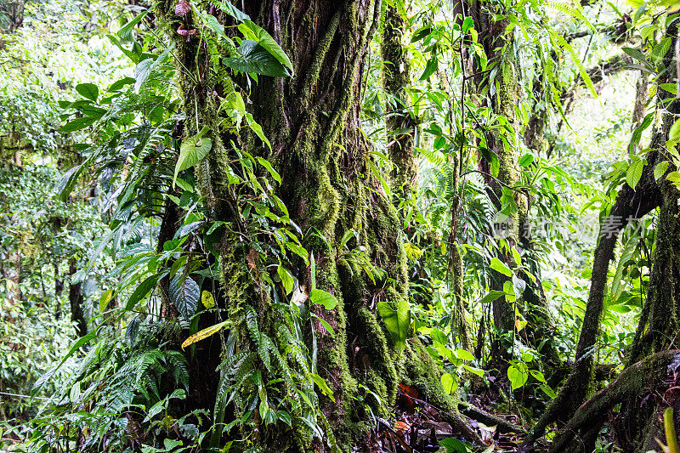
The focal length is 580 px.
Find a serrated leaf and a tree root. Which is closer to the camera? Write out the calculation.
Serrated leaf: pixel (192, 151), depth ≈ 200.8 cm
Tree root: pixel (489, 418), depth ≈ 301.6 cm
Depths: 200.8 < 301.6
Closer: serrated leaf
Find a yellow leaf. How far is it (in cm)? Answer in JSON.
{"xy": [204, 333], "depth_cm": 205.7}
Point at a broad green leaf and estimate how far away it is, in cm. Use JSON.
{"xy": [255, 60], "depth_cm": 213.5}
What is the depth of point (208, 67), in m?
2.119
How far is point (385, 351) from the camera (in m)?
2.773
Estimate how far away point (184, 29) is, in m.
2.100
